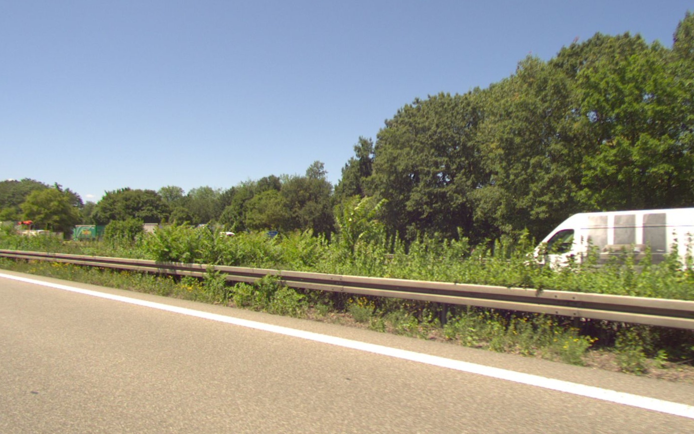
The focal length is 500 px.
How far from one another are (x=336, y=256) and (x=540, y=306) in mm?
5138

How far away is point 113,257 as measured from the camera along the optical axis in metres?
15.7

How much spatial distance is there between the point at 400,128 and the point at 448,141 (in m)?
8.89

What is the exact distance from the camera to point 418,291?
754 cm

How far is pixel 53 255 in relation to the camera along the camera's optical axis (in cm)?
1886

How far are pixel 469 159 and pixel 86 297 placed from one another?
4542cm

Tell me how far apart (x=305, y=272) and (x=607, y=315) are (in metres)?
5.19

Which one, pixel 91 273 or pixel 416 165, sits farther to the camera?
pixel 416 165

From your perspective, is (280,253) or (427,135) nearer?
(280,253)

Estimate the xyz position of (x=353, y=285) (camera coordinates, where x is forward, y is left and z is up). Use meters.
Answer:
(8.53, -0.13, -1.15)

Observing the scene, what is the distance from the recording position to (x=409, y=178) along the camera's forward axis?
6141 cm

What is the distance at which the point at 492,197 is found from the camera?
1746 inches

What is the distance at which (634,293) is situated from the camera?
5.51 m

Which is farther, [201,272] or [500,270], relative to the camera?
[201,272]

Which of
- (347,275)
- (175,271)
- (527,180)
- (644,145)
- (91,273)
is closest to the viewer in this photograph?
(347,275)

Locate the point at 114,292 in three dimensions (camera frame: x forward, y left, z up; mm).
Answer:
(12517, 5739, -1827)

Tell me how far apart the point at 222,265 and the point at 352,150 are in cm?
6106

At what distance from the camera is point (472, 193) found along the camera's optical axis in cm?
4764

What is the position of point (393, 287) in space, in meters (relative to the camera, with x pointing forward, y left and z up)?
(7.98, -0.76, -1.10)

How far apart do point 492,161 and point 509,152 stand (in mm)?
11133

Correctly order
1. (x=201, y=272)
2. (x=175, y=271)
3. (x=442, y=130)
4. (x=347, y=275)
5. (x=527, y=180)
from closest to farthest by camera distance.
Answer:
(x=347, y=275) < (x=201, y=272) < (x=175, y=271) < (x=527, y=180) < (x=442, y=130)

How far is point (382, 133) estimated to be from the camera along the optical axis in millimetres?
62828

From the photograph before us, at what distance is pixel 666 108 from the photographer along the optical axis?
31025 millimetres
